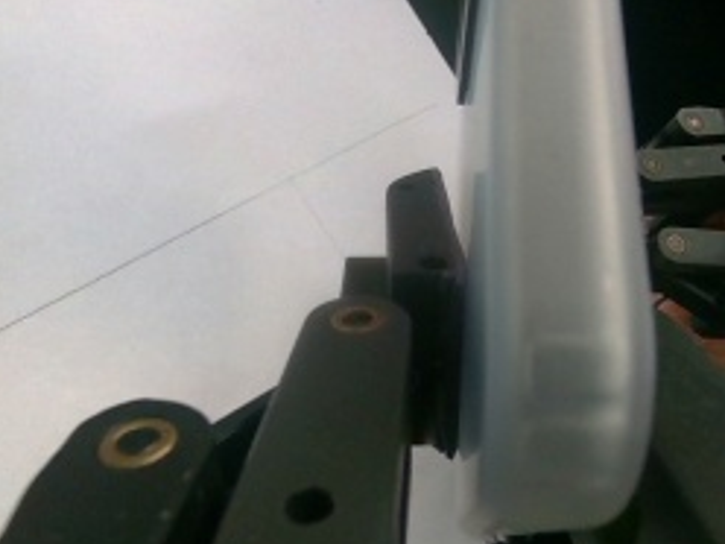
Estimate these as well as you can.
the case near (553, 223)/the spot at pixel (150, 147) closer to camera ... the case near (553, 223)
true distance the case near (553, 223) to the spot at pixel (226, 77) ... 27cm
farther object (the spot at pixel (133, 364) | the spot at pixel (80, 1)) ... the spot at pixel (80, 1)
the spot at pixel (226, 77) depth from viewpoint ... 31cm
